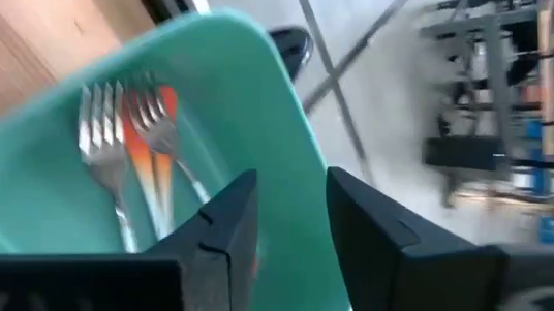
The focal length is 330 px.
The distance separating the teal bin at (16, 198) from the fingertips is 129 mm.
